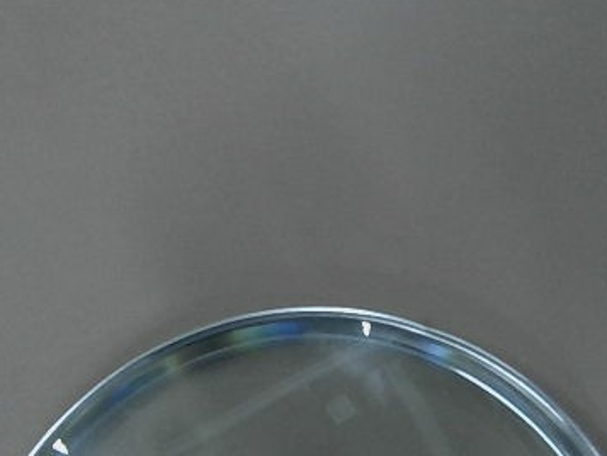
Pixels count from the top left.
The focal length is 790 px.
sensor-to-spot at pixel (252, 293) distance: 21.4 centimeters.
viewer distance to the spot at pixel (380, 26): 22.9 centimeters.
estimated 3D distance, the spot at pixel (342, 327) to the spot at pixel (380, 26): 8.7 centimeters.
the spot at pixel (342, 327) distance from viewpoint: 20.9 centimeters.
real distance the spot at pixel (524, 31) to the spot at pixel (347, 77): 5.3 centimeters.
the spot at pixel (577, 228) camera range: 22.3 centimeters.
depth reading for the spot at pixel (534, 138): 22.6 centimeters.
the spot at pixel (534, 138)–the spot at pixel (577, 228) distance: 2.8 centimeters.
